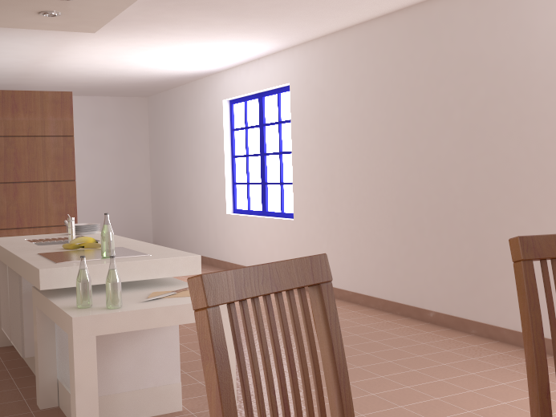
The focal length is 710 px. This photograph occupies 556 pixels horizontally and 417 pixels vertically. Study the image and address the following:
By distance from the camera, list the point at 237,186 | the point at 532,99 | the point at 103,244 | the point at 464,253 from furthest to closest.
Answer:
the point at 237,186
the point at 464,253
the point at 532,99
the point at 103,244

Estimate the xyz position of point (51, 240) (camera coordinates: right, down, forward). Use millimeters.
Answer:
(-1562, 224, 4885)

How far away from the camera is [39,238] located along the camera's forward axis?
201 inches

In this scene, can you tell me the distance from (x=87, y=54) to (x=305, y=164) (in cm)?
254

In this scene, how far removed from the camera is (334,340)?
1.37m

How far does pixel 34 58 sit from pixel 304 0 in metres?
3.51

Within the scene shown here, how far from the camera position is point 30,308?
4283mm

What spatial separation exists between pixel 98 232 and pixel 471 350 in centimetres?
287

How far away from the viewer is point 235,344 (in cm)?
121

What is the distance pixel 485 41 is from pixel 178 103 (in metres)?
6.07

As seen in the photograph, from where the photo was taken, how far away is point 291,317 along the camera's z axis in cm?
133

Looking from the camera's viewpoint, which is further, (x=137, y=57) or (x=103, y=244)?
(x=137, y=57)

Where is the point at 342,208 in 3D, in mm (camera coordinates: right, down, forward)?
(598, 3, 6649)

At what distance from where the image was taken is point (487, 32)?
4930mm

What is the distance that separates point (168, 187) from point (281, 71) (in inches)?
152

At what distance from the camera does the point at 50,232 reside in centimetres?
628

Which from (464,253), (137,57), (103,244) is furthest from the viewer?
(137,57)

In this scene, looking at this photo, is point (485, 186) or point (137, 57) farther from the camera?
point (137, 57)

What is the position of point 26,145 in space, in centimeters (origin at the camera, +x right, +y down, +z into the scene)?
(-219, -55, 616)

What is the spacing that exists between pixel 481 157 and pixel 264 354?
162 inches

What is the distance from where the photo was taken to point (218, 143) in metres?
9.09

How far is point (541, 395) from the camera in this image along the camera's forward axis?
1.58m

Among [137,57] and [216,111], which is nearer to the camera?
[137,57]
